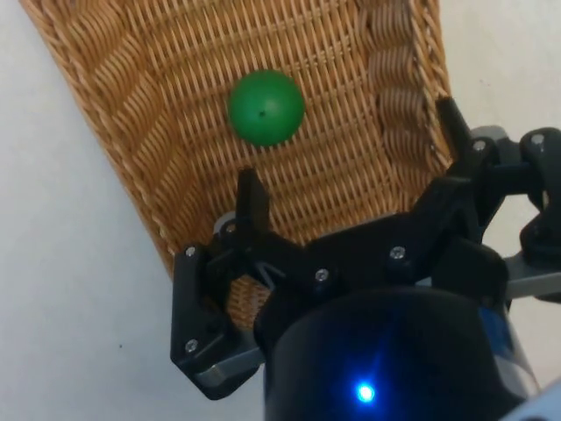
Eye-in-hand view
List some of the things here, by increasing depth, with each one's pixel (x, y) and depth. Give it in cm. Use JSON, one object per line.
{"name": "green ball", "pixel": [266, 108], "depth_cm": 30.9}
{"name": "brown wicker basket", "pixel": [152, 80], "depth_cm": 32.8}

